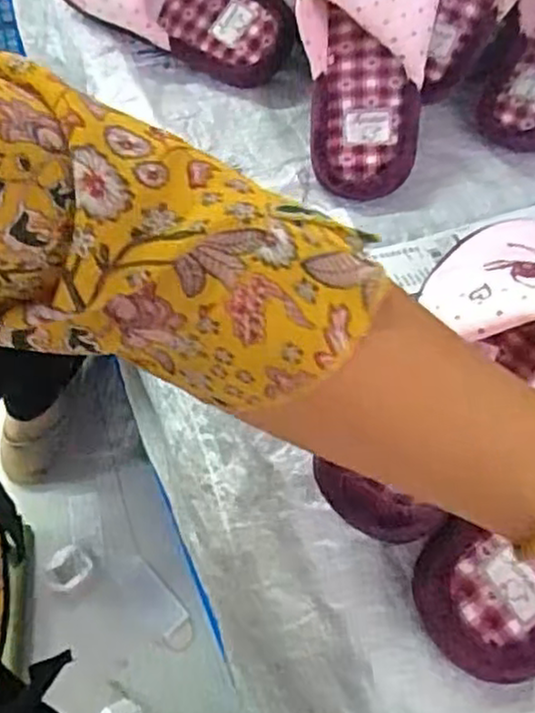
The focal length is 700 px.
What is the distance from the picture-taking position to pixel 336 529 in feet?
1.30

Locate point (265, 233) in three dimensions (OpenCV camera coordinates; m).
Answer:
(-0.002, -0.046, 0.260)

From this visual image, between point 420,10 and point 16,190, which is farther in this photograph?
point 420,10

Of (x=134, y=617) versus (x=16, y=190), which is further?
(x=134, y=617)

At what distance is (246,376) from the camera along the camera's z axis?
27.6 centimetres

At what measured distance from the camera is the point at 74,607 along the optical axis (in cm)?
84.3

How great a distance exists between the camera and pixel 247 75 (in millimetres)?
539

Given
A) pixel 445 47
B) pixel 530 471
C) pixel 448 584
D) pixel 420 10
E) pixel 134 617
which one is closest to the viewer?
pixel 530 471

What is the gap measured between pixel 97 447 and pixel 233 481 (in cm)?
50.2

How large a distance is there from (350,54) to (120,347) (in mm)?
320

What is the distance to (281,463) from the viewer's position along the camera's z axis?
1.349 ft

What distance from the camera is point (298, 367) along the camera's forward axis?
265 millimetres

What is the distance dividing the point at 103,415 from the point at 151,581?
21.8 centimetres

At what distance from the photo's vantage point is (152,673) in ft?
2.71

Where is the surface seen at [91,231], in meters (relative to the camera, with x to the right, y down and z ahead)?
(-0.061, -0.043, 0.233)

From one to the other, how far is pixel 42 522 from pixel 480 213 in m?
0.64

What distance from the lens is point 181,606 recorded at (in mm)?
856

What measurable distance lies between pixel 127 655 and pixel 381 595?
54.7 centimetres

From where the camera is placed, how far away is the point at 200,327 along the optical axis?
0.872ft

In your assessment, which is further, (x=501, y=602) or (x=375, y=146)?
(x=375, y=146)

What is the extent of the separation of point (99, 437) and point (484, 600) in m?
0.66

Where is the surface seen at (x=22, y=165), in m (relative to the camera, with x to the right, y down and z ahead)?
(-0.081, -0.063, 0.220)

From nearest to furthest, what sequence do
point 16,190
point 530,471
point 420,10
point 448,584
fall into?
point 16,190 → point 530,471 → point 448,584 → point 420,10
